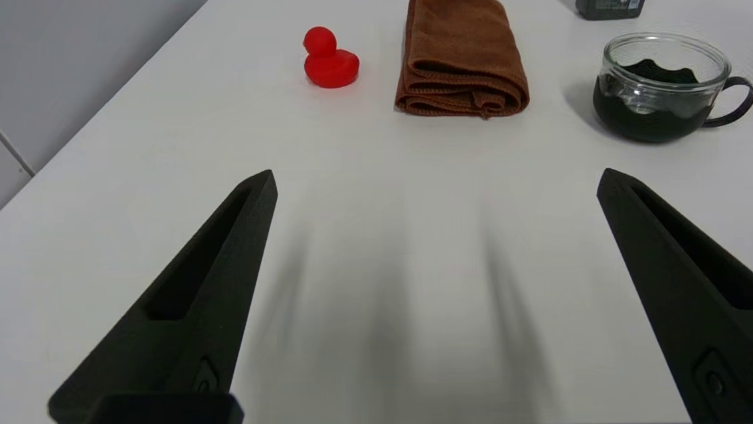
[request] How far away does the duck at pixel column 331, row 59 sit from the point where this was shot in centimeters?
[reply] 35.7 cm
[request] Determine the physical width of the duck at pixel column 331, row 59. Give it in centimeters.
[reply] 3.6 cm
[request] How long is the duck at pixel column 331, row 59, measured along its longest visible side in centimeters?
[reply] 5.1 cm
